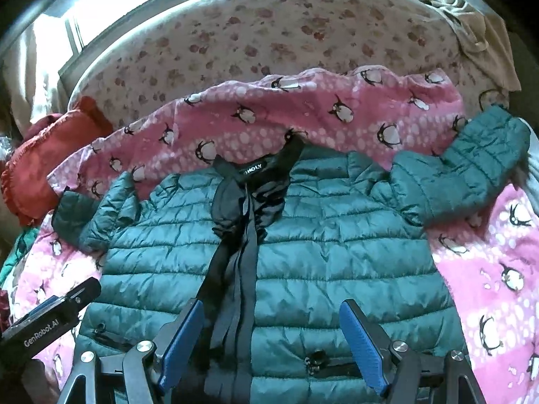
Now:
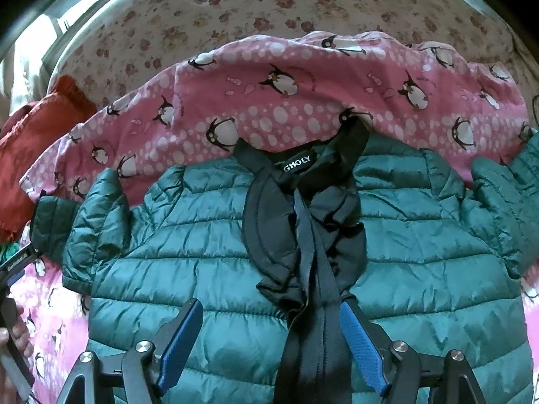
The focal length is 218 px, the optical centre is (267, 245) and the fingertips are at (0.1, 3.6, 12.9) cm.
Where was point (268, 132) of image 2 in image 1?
[236, 150]
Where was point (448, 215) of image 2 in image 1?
[356, 191]
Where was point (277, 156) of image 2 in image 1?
[241, 166]
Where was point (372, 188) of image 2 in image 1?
[302, 181]
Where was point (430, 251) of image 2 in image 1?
[333, 213]
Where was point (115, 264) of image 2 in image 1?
[128, 229]
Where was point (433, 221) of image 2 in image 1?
[342, 195]
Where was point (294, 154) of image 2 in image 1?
[252, 164]
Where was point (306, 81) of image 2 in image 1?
[261, 112]
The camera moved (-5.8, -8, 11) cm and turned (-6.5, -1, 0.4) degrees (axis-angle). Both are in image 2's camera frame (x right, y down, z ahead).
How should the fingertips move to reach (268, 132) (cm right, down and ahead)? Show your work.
Same point in image 1: (236, 150)
Lens distortion: too large to triangulate
Estimated depth: about 27.1 cm
Right of the camera: about 0.1 cm
Down from the camera: about -15.5 cm
Offset = (right, down, depth) - fingertips = (0.1, -15.5, 27.1) - (0.1, 3.6, 12.9) = (0.0, -19.1, 14.2) cm
Would the fingertips close on that exact spot? no
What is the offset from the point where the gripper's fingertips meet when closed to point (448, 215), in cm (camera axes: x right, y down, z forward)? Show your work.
Same point in image 1: (356, 191)
Lens distortion: too large to triangulate
Estimated depth: about 17.1 cm
Right of the camera: about 19.3 cm
Down from the camera: about -3.2 cm
Offset = (right, down, depth) - fingertips = (19.3, -3.2, 17.1) - (0.1, 3.6, 12.9) = (19.2, -6.8, 4.2) cm
Would the fingertips close on that exact spot? no
